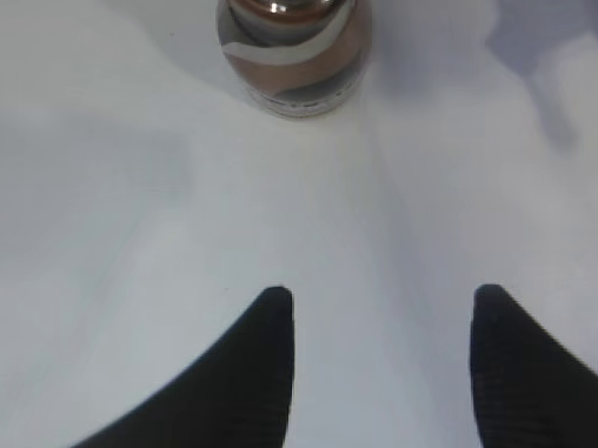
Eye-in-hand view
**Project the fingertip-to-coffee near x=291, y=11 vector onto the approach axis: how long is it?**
2.3 in.

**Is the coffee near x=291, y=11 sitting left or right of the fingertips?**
Left.

